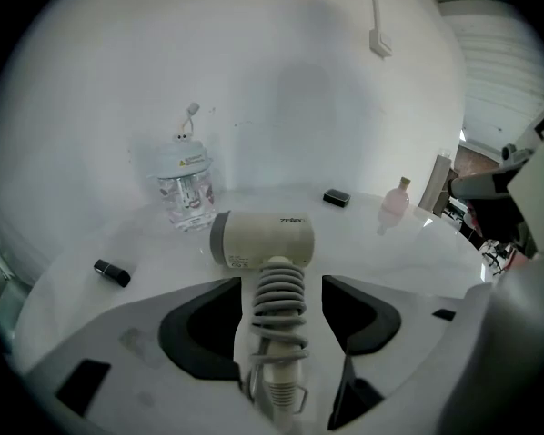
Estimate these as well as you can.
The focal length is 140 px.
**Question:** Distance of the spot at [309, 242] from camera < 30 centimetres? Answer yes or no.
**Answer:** Yes

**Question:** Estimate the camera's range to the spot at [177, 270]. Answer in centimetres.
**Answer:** 16.2 centimetres

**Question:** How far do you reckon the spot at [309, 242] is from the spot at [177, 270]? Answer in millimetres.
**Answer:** 174 millimetres

